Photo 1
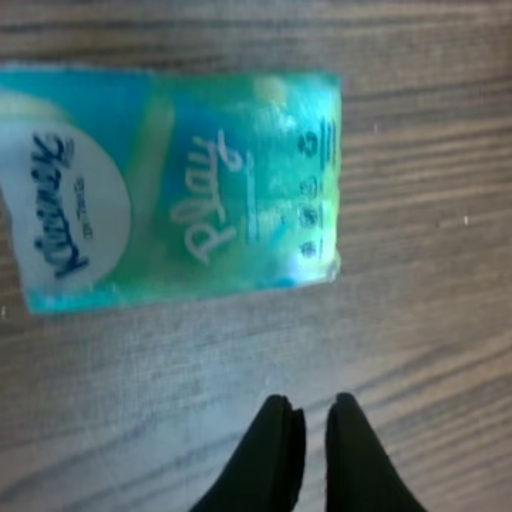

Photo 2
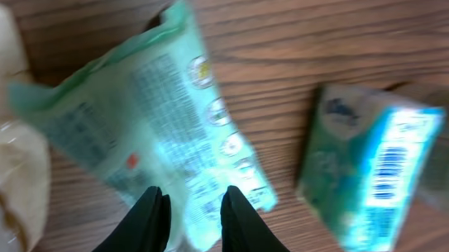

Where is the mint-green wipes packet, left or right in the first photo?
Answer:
left
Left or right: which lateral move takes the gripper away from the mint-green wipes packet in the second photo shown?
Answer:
right
